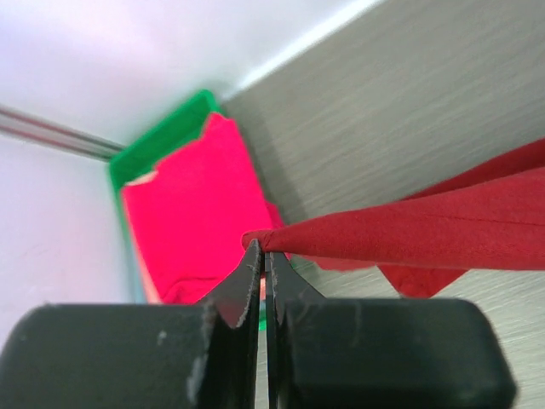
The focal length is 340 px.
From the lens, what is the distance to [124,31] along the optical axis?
41.4 centimetres

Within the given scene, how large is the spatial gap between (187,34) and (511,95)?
16.60 inches

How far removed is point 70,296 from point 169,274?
5.12 inches

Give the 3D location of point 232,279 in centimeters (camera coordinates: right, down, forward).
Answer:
(-1.2, 2.2, 9.9)

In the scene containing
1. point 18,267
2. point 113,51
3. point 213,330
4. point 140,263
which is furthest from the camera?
point 140,263

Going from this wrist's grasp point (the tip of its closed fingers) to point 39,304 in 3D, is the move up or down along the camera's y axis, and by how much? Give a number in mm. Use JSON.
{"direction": "down", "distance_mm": 102}

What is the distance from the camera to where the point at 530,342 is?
369 mm

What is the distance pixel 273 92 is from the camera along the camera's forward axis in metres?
0.546

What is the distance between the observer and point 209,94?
0.528 metres

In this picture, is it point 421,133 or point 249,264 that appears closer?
point 249,264

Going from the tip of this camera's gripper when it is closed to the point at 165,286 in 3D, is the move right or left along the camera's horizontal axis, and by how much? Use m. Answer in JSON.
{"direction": "left", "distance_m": 0.155}

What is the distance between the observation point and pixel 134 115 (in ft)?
1.861

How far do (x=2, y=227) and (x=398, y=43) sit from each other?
0.572 meters

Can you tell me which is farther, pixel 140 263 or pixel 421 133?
pixel 140 263

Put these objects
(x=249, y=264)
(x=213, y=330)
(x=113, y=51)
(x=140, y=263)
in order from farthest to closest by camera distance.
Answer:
(x=140, y=263)
(x=113, y=51)
(x=249, y=264)
(x=213, y=330)

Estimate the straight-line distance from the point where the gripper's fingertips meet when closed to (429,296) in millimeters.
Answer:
342

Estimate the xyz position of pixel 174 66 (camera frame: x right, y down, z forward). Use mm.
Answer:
(-148, -209, 495)

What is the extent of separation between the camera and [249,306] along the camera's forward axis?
7.9 centimetres

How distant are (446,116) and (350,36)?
191 millimetres

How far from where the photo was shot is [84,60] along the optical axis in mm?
433

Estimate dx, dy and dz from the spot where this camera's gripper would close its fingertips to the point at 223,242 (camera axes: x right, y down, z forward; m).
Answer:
(-0.066, 0.032, 0.316)

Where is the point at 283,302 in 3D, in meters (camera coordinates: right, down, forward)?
(0.002, 0.023, 0.080)

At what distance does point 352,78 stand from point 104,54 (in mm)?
343

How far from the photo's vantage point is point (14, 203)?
1.403ft

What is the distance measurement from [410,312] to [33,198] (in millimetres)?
543

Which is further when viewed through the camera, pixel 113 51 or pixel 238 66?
pixel 238 66

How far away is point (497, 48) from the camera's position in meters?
0.416
